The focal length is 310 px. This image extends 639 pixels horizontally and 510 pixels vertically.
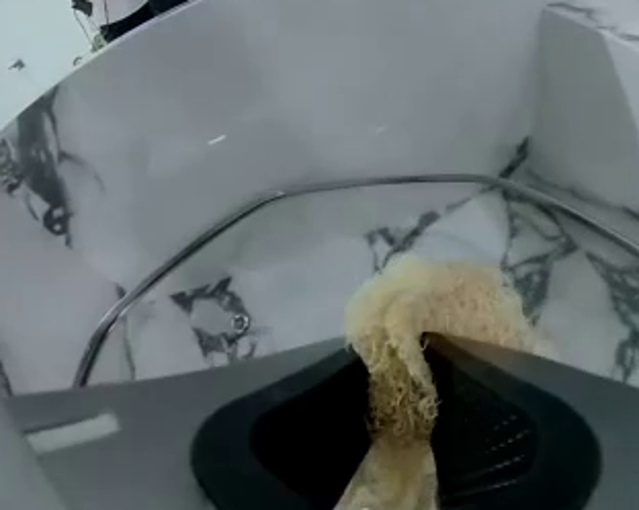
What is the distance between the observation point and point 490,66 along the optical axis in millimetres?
121

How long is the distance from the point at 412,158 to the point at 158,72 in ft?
0.44

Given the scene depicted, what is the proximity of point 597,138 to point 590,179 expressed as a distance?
2.6 cm

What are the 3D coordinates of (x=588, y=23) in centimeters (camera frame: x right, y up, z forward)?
(10.8, 9.5, 7.3)

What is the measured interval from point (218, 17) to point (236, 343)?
0.600 feet

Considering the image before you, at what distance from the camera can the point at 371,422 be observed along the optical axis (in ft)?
0.36

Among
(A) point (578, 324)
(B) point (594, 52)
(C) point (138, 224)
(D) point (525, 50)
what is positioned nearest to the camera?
(B) point (594, 52)

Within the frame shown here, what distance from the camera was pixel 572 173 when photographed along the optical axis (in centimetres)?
13.1

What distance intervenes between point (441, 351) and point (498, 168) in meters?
0.15

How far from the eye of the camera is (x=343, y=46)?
0.370ft

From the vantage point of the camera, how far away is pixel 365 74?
12.4 cm

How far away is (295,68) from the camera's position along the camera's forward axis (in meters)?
0.12

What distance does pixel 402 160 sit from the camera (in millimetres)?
166

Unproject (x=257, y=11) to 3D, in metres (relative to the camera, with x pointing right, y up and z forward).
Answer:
(-0.030, 0.091, 0.100)

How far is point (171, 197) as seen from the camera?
0.17 m

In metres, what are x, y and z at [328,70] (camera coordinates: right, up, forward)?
(0.001, 0.080, 0.122)

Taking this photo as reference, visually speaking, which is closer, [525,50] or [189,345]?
[525,50]

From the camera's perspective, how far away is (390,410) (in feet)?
0.34

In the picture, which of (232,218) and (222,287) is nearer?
(232,218)

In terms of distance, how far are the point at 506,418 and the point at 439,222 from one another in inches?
6.19

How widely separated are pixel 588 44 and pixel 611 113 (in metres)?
0.03

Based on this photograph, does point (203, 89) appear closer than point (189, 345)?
Yes

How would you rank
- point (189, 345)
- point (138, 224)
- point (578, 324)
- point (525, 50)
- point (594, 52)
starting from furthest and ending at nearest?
point (189, 345), point (138, 224), point (578, 324), point (525, 50), point (594, 52)
